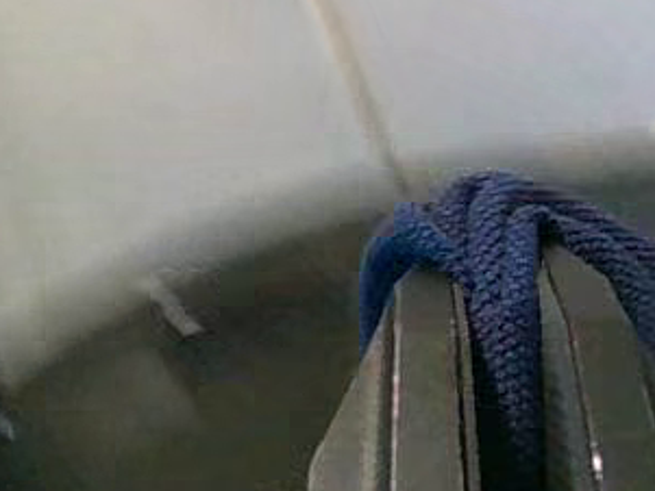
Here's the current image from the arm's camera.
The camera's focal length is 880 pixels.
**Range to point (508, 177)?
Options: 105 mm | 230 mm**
105 mm

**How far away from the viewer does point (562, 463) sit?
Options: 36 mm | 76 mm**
76 mm

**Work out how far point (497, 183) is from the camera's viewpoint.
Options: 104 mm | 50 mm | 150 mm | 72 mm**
104 mm

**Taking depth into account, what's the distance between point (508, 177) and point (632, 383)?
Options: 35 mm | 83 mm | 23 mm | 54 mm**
35 mm

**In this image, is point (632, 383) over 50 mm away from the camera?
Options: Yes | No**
Yes

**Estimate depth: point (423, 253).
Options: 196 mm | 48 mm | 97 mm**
97 mm

